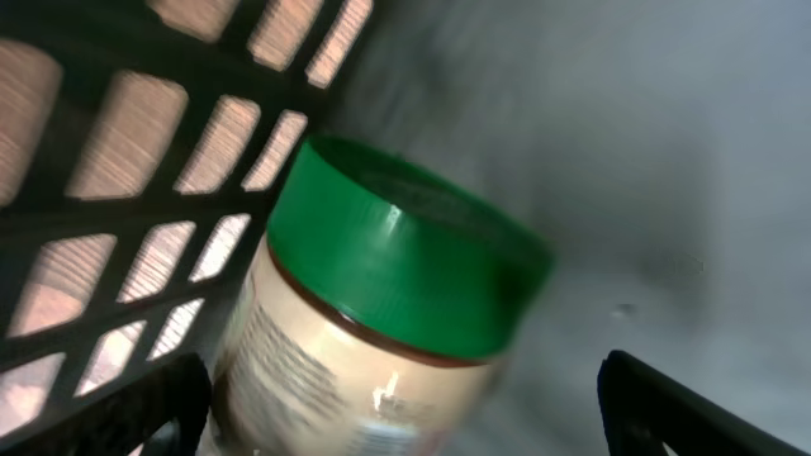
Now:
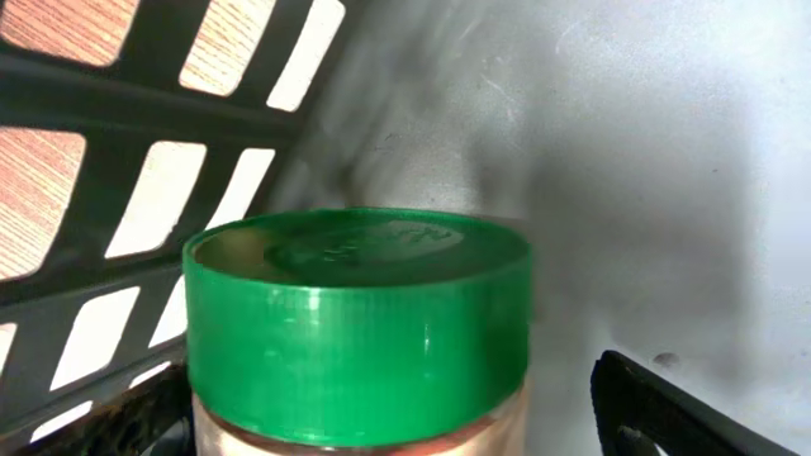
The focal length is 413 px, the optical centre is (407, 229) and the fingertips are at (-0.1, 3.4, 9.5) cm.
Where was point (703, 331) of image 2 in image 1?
[660, 286]
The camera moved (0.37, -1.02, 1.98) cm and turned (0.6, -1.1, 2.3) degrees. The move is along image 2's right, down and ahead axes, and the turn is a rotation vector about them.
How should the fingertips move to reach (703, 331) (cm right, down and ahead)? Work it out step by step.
Same point in image 1: (660, 286)
Lens distortion: small
With the camera's turn undone = (660, 286) rotated by (-0.6, 1.1, -2.3) degrees = (674, 281)
Shift in y = 281 - 331 = -50 px
Pixels from centre = 281 - 229 = 52 px
Depth = (focal length · move down - pixels from centre · move ahead) / shift = (413 · (-1.02) - 52 · 1.98) / (-50) = (-421.26 - 102.96) / (-50) = -524.22 / (-50) = 10.5 cm
Right of the camera ≈ 7.7 cm
Down from the camera ≈ 2.6 cm
Offset = (right, down, depth) - fingertips = (7.7, 2.6, 10.5) - (-0.1, 3.4, 9.5) = (7.8, -0.8, 1.0) cm
If I closed now, would that point be between the fingertips? no
